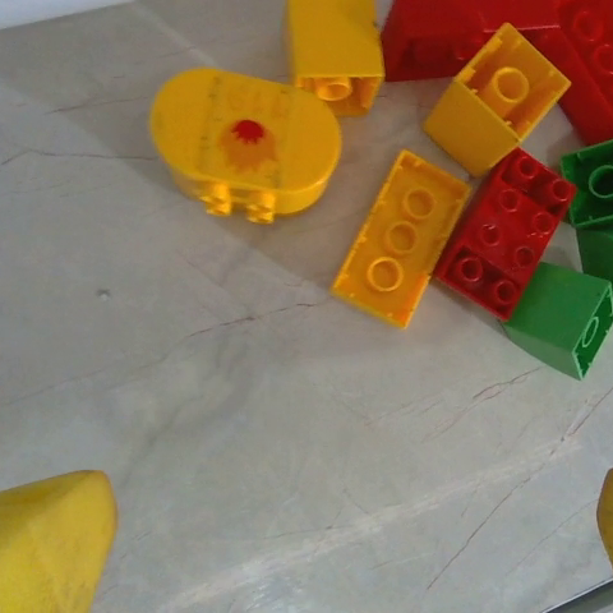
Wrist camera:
Say how the jaws should travel, in their own frame, to arrive at the yellow brick located at [393, 254]. In cm, please.
=> right by 1.6 centimeters, up by 0.6 centimeters, forward by 11.5 centimeters
How far apart are the fingertips and the green cube located at [561, 319]? In cm, please.
=> 12.6 centimeters
